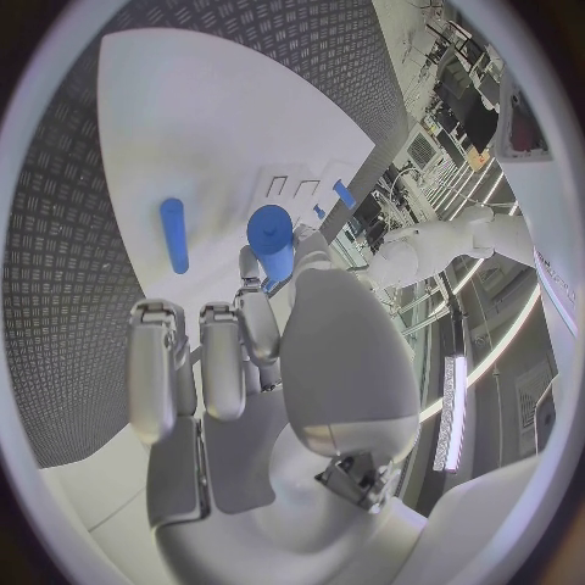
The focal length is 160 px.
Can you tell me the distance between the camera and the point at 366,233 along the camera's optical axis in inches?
69.18

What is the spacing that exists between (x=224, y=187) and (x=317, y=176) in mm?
136

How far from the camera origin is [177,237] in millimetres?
88

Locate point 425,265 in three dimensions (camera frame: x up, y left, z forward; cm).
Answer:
(5.0, -33.1, 30.6)

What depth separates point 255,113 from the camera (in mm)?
82

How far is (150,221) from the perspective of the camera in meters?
0.080

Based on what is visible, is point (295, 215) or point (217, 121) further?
point (295, 215)

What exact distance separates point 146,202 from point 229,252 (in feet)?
0.370

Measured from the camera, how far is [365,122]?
17.4cm

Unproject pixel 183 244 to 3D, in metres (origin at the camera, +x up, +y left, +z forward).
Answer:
(0.025, 0.070, 0.096)

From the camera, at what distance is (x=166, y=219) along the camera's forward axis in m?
0.077

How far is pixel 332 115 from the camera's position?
0.412 feet

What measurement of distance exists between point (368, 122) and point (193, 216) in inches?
10.33

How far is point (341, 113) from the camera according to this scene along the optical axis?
133mm

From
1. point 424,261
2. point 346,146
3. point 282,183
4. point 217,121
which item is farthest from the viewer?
point 424,261

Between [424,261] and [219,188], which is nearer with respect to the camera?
[219,188]

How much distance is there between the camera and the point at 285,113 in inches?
3.77

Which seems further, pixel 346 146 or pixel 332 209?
pixel 332 209

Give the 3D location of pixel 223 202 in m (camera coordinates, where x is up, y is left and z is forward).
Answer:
(0.058, 0.052, 0.121)

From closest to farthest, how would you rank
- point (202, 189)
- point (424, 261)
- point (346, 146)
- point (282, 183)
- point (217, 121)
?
1. point (217, 121)
2. point (202, 189)
3. point (282, 183)
4. point (346, 146)
5. point (424, 261)

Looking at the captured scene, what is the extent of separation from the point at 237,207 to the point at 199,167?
5.5 cm

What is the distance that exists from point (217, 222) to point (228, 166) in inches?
1.74

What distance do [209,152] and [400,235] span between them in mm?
411
